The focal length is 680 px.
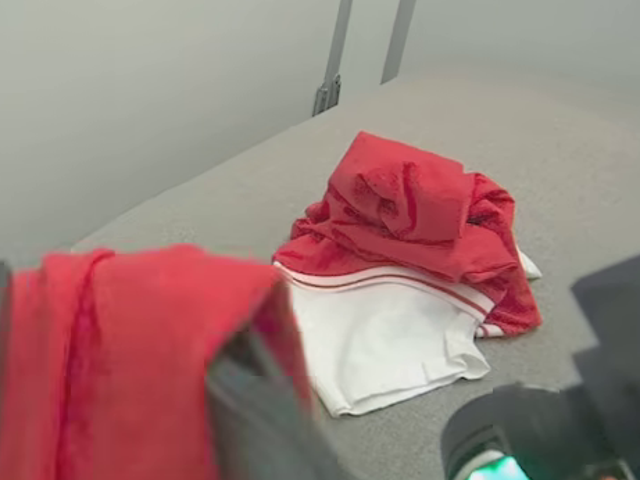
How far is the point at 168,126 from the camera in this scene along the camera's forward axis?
44.22 inches

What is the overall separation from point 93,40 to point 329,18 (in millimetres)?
745

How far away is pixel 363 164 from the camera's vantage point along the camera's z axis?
51.7 centimetres

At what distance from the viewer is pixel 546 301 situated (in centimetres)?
57.6

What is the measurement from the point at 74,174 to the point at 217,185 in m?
0.342

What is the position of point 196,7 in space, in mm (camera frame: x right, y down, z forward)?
(-189, -370, 1064)

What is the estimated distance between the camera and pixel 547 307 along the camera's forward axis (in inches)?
22.42

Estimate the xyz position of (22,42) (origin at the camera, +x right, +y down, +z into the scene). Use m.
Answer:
(-0.347, -0.241, 0.755)

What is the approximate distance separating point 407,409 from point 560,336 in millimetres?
144

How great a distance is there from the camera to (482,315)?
0.505 meters

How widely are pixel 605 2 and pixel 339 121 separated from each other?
669 millimetres

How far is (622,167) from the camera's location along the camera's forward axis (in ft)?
2.893

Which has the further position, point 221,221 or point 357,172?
point 221,221

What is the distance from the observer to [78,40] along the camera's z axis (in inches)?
33.25

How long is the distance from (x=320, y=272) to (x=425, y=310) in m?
0.081

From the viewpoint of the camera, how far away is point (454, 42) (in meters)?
1.526

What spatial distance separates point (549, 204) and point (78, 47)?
1.891 feet

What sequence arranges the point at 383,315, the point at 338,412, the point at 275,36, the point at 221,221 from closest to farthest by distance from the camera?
1. the point at 338,412
2. the point at 383,315
3. the point at 221,221
4. the point at 275,36

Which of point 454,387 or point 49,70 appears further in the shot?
point 49,70

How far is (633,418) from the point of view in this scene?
0.096 m

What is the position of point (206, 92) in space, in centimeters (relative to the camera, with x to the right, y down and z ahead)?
(-19.3, -26.1, 118.9)

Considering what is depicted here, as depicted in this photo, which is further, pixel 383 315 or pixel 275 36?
pixel 275 36

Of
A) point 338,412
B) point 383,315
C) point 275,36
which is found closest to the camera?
point 338,412
